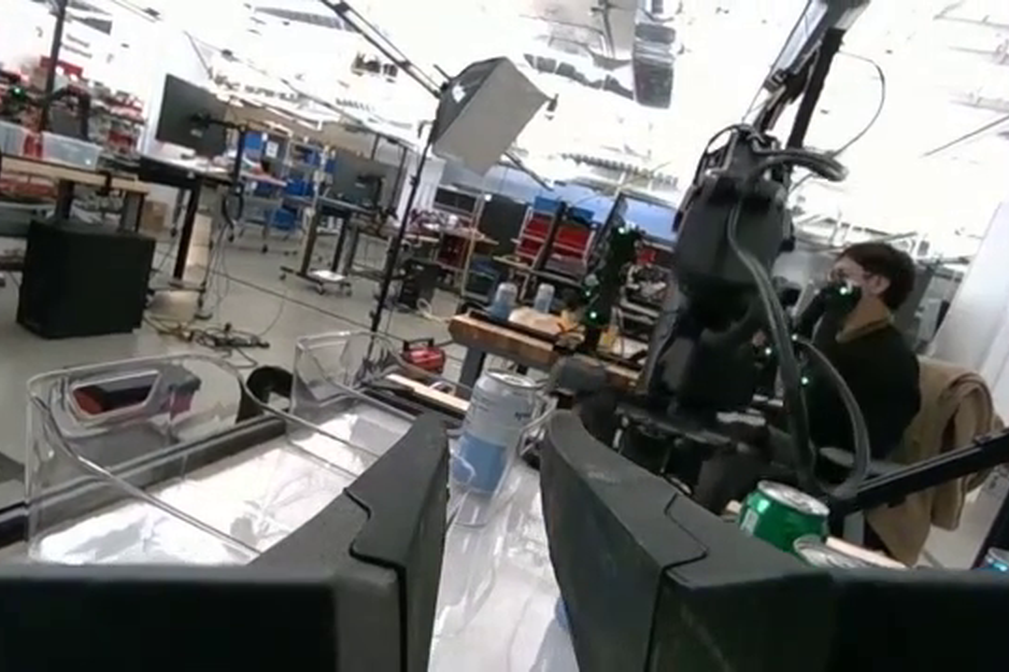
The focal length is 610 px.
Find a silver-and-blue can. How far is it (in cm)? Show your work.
Pixel: (499, 417)
Edge pixels: (476, 489), (512, 373)
Apparent size = sqrt((512 - 476)^2 + (489 - 373)^2) = 121 px
Actual size: about 11.2 cm
Distance from the camera = focal length * actual size / apparent size = 610 * 11.2 / 121 = 56.5 cm
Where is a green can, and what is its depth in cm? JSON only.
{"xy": [781, 516], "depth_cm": 48.2}
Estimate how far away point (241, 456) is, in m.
0.567
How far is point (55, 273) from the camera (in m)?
3.075
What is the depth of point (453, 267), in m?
5.351
